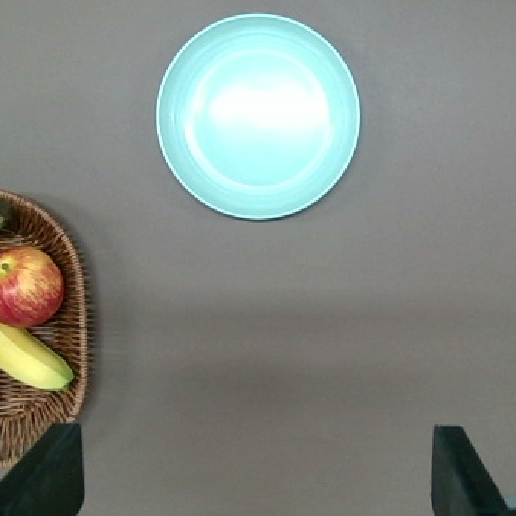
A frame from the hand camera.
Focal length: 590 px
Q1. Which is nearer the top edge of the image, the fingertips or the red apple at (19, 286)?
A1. The red apple at (19, 286) is closer to the top edge than the fingertips.

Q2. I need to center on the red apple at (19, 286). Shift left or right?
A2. Left, judging by the image.

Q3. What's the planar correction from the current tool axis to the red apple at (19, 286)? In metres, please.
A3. The gripper should go 0.241 metres left and 0.035 metres down.

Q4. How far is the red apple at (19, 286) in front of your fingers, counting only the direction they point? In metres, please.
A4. The red apple at (19, 286): 0.366 metres.

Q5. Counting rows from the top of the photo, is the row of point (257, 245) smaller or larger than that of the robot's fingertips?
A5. The row number is smaller for point (257, 245).

